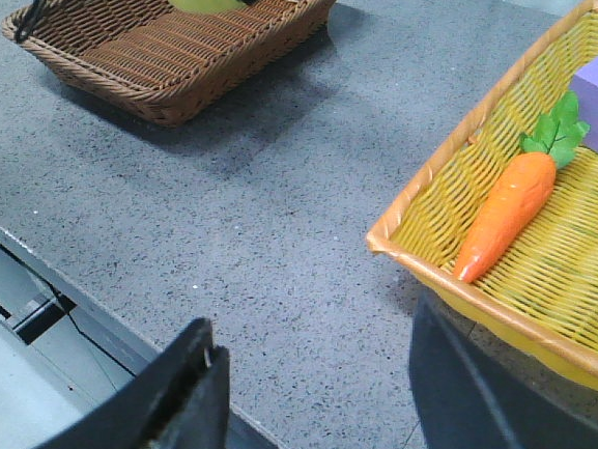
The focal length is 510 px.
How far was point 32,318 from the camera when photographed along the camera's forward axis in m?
0.626

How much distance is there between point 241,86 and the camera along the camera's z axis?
54.8 centimetres

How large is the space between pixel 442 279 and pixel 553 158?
189 mm

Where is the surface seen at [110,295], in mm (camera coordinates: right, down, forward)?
(-135, 50, 371)

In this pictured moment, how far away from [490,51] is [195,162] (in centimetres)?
37.1

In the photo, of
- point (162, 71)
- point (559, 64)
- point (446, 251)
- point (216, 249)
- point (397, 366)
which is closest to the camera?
point (397, 366)

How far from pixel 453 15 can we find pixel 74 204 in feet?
1.686

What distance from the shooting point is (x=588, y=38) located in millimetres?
489

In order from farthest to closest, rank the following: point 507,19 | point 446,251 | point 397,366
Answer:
1. point 507,19
2. point 446,251
3. point 397,366

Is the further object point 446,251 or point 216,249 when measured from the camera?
point 216,249

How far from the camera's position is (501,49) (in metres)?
0.594

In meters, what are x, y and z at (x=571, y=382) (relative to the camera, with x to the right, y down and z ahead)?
(0.168, 0.097, 0.318)

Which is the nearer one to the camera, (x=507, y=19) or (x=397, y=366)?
(x=397, y=366)

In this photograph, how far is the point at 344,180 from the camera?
44.7 cm

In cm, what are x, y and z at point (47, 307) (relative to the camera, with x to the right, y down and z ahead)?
(-30.2, 9.9, 62.5)

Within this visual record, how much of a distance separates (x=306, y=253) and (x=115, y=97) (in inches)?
9.40

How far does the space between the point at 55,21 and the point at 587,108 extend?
535 millimetres

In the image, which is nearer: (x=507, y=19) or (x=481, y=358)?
(x=481, y=358)

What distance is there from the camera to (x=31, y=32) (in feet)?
1.677

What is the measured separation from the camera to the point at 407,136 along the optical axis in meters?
0.487

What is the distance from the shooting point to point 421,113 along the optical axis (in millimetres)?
512

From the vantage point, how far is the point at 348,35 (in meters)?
0.622

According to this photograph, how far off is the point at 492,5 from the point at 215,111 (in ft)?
1.350
